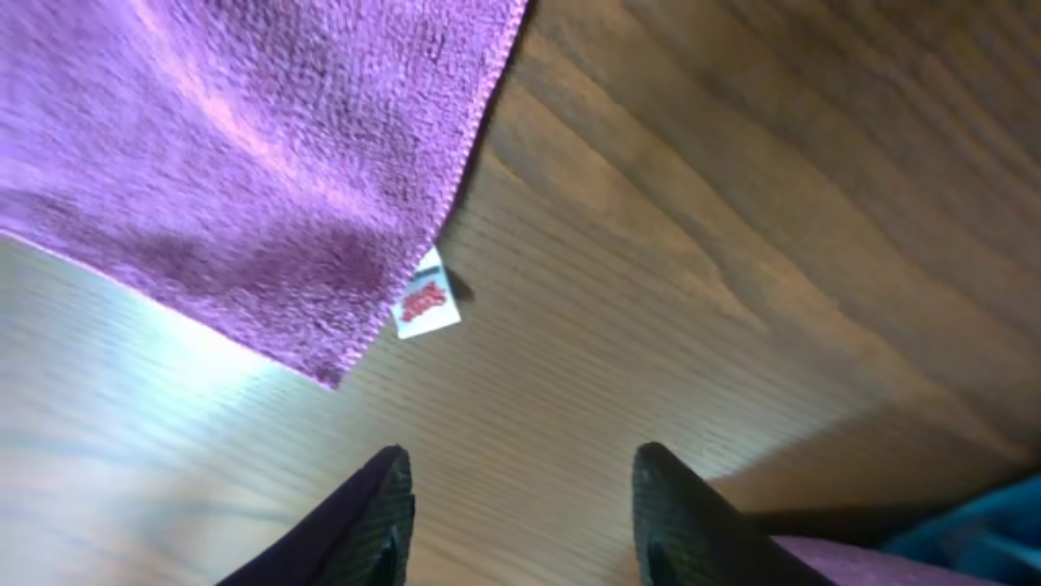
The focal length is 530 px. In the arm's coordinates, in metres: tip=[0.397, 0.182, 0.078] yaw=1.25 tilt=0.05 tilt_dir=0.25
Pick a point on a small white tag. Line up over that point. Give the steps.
Small white tag: at (425, 310)
Going straight down, the gripper lands at: (510, 275)
Offset right in the picture ≈ -0.028 m
Offset up in the picture ≈ -0.009 m
Picture right, in the arm's axes = (cos(yaw), sin(yaw)) = (cos(1.25), sin(1.25)) = (0.315, 0.949)
Picture up, in the arm's axes = (-sin(yaw), cos(yaw)) = (-0.949, 0.315)
Move = offset right × picture right + offset up × picture up = -0.028 × (0.315, 0.949) + (-0.009) × (-0.949, 0.315) = (0.000, -0.029) m
Target = tip + move = (0.397, 0.182) + (0.000, -0.029) = (0.397, 0.153) m
Distance to move = √(0.000² + (-0.029)²) = 0.029 m
Lined up before the move (within 0.02 m)? 0.029 ≥ 0.02, so no
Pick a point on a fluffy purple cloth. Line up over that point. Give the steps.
Fluffy purple cloth: at (236, 137)
Going straight down, the gripper lands at: (510, 275)
Offset right in the picture ≈ -0.078 m
Offset up in the picture ≈ 0.045 m
Picture right, in the arm's axes = (cos(yaw), sin(yaw)) = (cos(1.25), sin(1.25)) = (0.315, 0.949)
Picture up, in the arm's axes = (-sin(yaw), cos(yaw)) = (-0.949, 0.315)
Move = offset right × picture right + offset up × picture up = -0.078 × (0.315, 0.949) + 0.045 × (-0.949, 0.315) = (-0.067, -0.060) m
Target = tip + move = (0.397, 0.182) + (-0.067, -0.060) = (0.330, 0.122) m
Distance to move = √((-0.067)² + (-0.060)²) = 0.090 m
Lined up before the move (within 0.02 m)? 0.090 ≥ 0.02, so no
